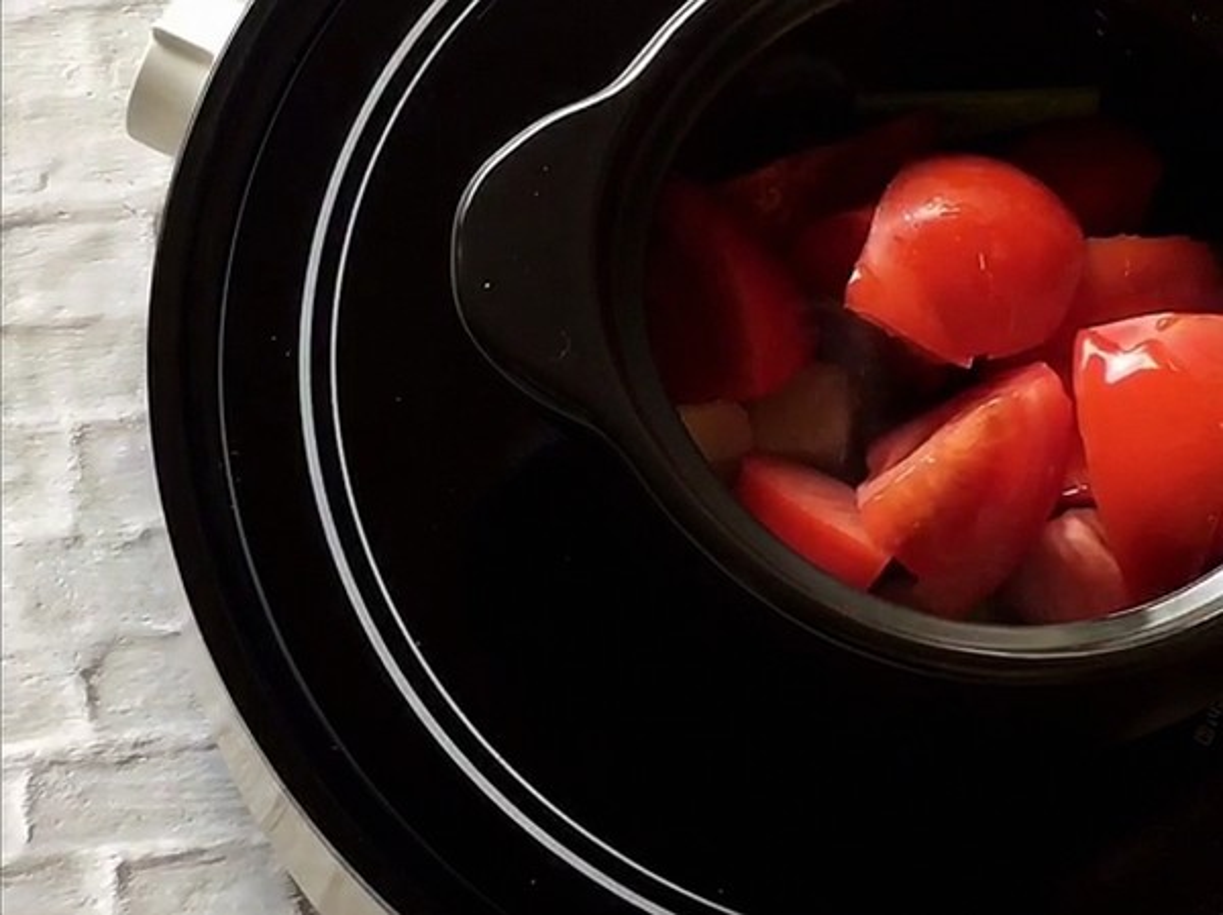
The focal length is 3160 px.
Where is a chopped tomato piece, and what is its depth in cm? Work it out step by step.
Pixel: (1154, 443)
Opposite edges: (1148, 316), (1162, 591)
Size in pixels = sqrt((1162 - 1148)**2 + (591 - 316)**2) = 275 px
Physical size ~ 5.1 cm
Depth = focal length * physical size / size in pixels = 3160 * 5.1 / 275 = 58.6 cm
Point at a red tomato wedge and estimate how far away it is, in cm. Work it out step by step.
Pixel: (975, 490)
Opposite edges: (914, 594), (1056, 375)
Size in pixels = sqrt((1056 - 914)**2 + (594 - 375)**2) = 261 px
Physical size ~ 4.9 cm
Depth = focal length * physical size / size in pixels = 3160 * 4.9 / 261 = 59.3 cm
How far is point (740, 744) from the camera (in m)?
0.615
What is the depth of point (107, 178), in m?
0.779
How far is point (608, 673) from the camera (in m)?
0.616
